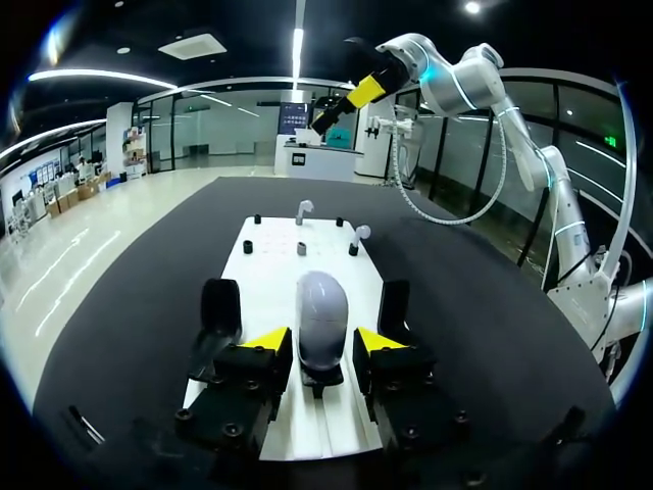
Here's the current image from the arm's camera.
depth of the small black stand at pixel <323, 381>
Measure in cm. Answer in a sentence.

The camera is 8.9 cm from the small black stand at pixel <323, 381>.

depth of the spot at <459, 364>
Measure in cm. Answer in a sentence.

The camera is 12.9 cm from the spot at <459, 364>.

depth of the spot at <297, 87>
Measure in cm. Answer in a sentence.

The camera is 364.9 cm from the spot at <297, 87>.

